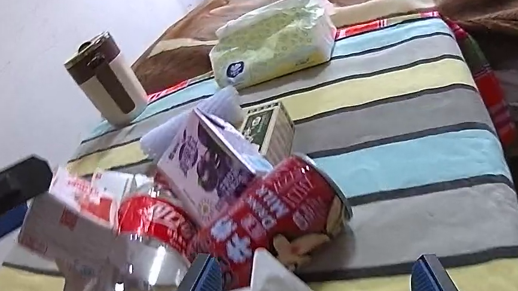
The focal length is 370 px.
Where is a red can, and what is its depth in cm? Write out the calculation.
Location: (289, 212)
Endpoints: (241, 195), (304, 263)
Size in pixels = sqrt((304 - 241)^2 + (263 - 195)^2) = 93 px
Physical size ≈ 4.7 cm
Distance from the camera = focal length * physical size / size in pixels = 370 * 4.7 / 93 = 18.7 cm
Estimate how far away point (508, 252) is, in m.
0.16
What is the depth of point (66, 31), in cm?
115.7
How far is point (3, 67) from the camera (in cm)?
91.3
